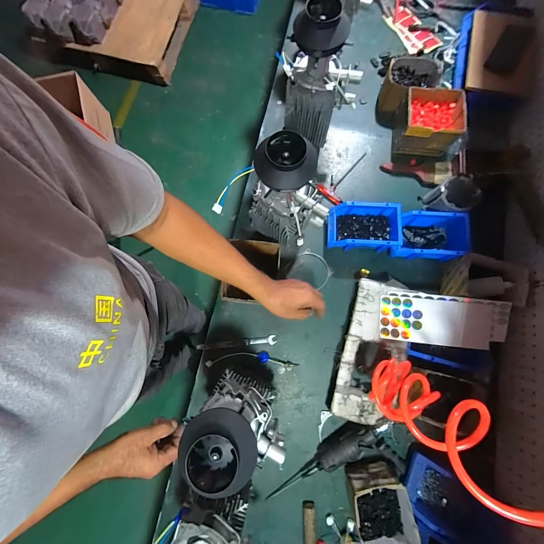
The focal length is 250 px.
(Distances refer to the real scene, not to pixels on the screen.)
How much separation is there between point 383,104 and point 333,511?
3.597ft

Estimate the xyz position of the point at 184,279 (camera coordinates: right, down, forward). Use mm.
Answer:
(-480, 40, 1381)

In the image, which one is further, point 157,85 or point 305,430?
point 157,85

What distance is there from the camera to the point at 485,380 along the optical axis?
0.637 m

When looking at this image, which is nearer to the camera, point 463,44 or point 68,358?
point 68,358

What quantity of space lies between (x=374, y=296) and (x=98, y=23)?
7.168 ft

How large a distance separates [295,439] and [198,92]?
201.6 centimetres

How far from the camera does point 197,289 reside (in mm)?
1392

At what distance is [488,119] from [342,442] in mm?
960

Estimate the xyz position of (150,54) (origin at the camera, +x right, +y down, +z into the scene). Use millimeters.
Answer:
(-820, -1466, 1705)

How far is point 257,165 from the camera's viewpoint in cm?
41.9

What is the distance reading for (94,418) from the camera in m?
0.296

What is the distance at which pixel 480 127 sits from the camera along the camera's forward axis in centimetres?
73.9

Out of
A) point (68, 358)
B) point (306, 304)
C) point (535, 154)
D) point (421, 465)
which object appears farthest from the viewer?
point (535, 154)

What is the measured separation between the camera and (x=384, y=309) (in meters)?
0.621

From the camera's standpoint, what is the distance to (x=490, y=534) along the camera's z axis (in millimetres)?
536

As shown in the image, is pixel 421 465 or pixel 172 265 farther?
pixel 172 265

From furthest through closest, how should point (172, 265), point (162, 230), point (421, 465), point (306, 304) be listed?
point (172, 265)
point (421, 465)
point (306, 304)
point (162, 230)

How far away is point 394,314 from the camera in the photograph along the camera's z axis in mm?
618

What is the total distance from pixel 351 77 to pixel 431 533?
100.0cm

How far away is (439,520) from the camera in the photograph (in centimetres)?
53.6

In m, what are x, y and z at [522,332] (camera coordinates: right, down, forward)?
(0.593, 0.144, 0.597)

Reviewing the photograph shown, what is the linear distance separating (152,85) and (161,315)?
1835 millimetres
